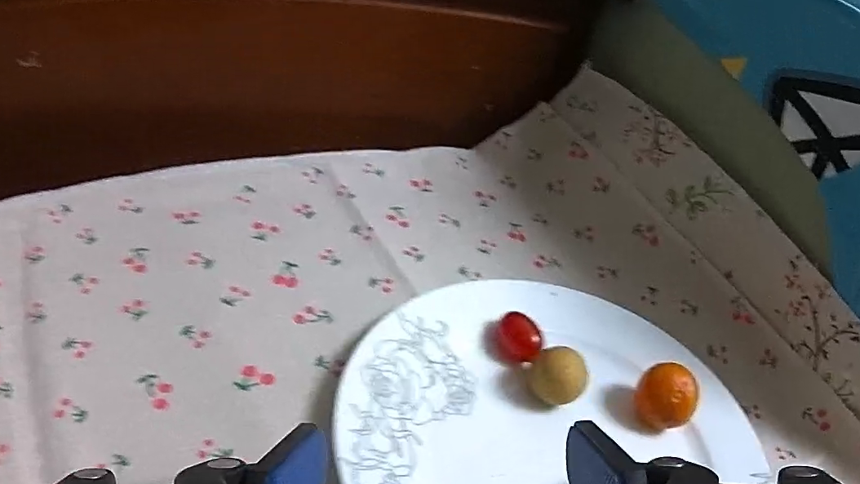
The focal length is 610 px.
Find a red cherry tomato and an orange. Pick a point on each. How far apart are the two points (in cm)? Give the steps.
Red cherry tomato: pixel (520, 335), depth ≈ 28.6 cm
Orange: pixel (667, 395), depth ≈ 26.5 cm
Offset in the image plane ≈ 7.3 cm
Depth offset = 28.6 - 26.5 = 2.1 cm
Total distance = sqrt(offset in the image plane^2 + depth offset^2) = sqrt(7.3^2 + 2.1^2) = 7.6 cm
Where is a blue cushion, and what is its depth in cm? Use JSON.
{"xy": [855, 91], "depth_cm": 25.8}
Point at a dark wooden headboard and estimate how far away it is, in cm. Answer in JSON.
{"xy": [252, 51], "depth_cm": 33.7}
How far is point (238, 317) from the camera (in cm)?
26.9
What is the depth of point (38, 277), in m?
0.247
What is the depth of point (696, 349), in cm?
33.8
